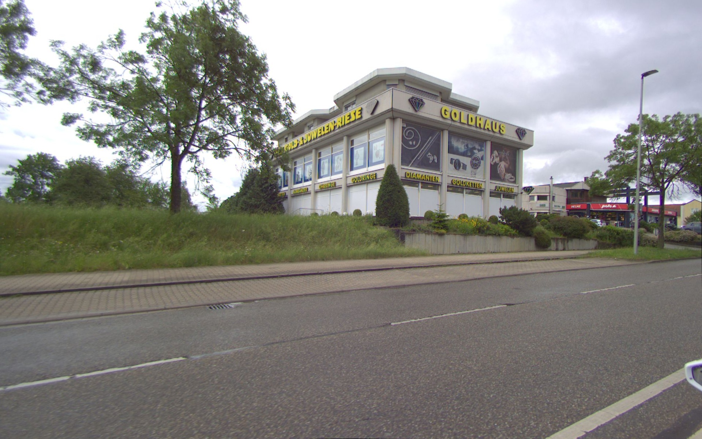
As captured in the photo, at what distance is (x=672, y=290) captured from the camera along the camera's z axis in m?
8.98

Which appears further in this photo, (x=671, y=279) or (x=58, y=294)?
(x=671, y=279)

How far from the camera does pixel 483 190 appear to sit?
31809mm

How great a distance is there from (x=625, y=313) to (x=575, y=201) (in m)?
65.8

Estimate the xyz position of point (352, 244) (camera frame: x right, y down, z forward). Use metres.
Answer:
(-0.07, 1.09, 18.21)

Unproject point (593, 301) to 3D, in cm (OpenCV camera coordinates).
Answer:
(504, 161, 757)

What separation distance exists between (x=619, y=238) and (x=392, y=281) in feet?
99.5

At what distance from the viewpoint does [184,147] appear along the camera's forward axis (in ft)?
54.8

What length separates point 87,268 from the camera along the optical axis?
10.7 metres

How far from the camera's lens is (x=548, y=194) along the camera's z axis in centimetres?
6089

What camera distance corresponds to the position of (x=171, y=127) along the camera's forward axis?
14794 mm

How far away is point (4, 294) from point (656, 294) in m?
14.5

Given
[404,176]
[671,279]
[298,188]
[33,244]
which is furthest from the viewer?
[298,188]

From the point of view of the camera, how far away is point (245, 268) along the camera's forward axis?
1132 cm

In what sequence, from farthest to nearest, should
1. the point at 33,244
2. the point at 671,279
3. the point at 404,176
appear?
the point at 404,176
the point at 33,244
the point at 671,279

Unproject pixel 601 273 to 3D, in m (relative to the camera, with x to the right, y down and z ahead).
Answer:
(8.64, 1.70, 12.54)

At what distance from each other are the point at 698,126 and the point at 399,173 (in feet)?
58.4

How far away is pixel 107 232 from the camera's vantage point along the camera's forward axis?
13.9 meters

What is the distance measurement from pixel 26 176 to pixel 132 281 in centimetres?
8035

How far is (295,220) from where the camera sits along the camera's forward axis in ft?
61.3

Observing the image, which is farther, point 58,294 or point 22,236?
point 22,236

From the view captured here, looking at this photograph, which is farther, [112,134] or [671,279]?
[112,134]

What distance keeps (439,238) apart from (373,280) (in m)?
11.8
